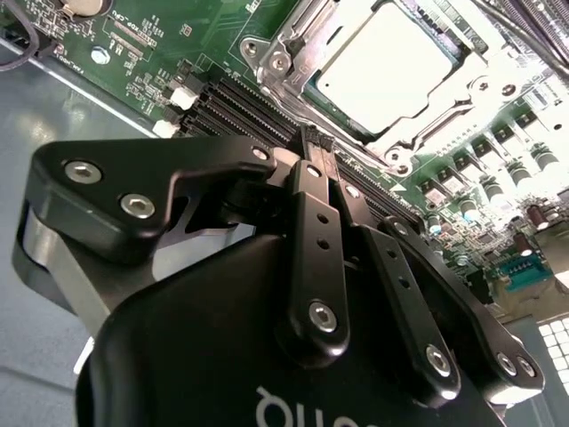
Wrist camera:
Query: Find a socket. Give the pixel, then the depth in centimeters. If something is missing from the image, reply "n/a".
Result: (x=396, y=133), 16.3 cm
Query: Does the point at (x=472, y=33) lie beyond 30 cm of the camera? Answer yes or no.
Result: no
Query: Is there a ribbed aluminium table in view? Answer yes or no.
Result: no
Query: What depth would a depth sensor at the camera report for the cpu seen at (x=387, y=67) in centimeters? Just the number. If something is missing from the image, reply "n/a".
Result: 14.1
